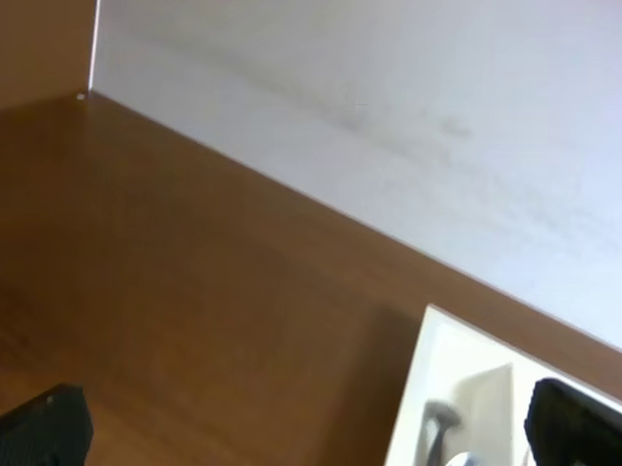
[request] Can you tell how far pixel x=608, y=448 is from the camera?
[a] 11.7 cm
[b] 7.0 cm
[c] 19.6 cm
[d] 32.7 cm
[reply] b
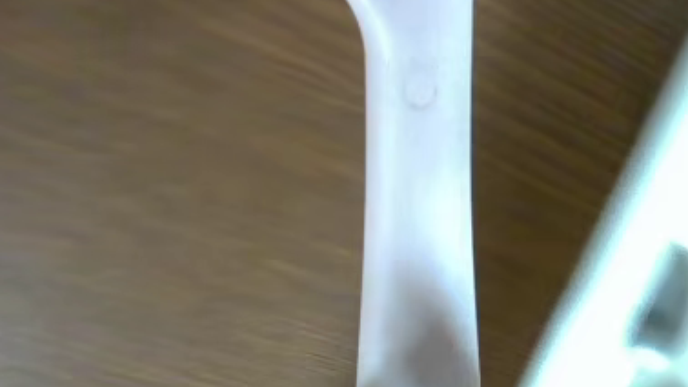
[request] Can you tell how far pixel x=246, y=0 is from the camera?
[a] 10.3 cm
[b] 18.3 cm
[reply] b
